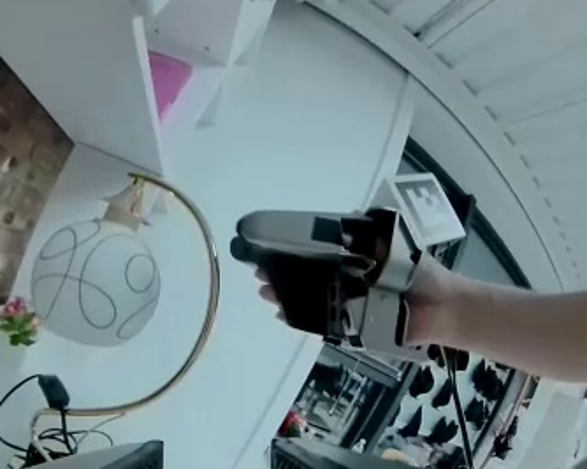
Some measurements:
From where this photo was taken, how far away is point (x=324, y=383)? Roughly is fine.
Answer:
1529 millimetres
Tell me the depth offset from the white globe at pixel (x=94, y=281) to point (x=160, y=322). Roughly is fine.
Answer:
634 millimetres
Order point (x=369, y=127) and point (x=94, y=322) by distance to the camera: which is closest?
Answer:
point (x=94, y=322)
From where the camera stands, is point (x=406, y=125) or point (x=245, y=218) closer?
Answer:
point (x=245, y=218)
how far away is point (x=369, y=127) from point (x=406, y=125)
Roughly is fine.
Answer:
300 millimetres
